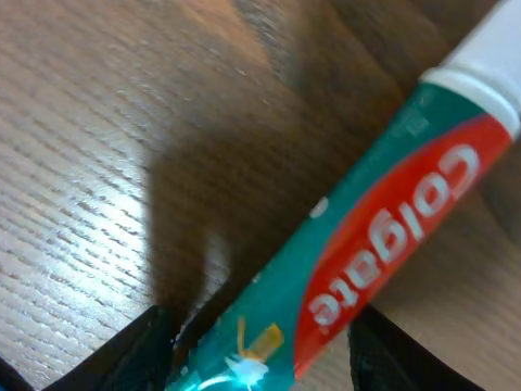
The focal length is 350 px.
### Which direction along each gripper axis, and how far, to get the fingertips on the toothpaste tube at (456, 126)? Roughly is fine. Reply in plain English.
Should be 0.04 metres to the right, 0.05 metres up and 0.00 metres back.

